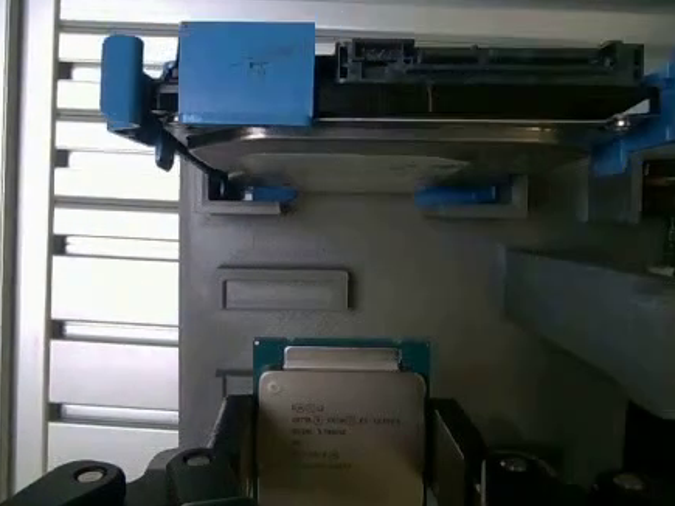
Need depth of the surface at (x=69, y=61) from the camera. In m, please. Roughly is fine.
0.27

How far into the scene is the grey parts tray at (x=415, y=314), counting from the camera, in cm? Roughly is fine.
27

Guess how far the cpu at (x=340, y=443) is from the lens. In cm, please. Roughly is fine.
15

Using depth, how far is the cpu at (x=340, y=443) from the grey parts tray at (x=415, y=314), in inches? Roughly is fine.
5

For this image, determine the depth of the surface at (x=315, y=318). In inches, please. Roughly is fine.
10

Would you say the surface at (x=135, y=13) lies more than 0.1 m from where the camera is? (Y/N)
Y

